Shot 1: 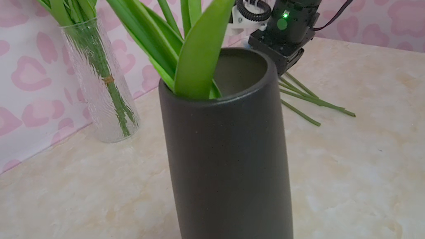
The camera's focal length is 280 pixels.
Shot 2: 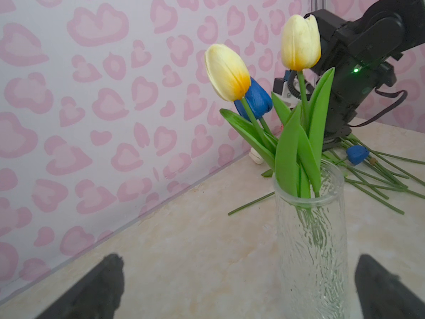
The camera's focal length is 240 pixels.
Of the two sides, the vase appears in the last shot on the right.
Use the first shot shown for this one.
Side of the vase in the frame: left.
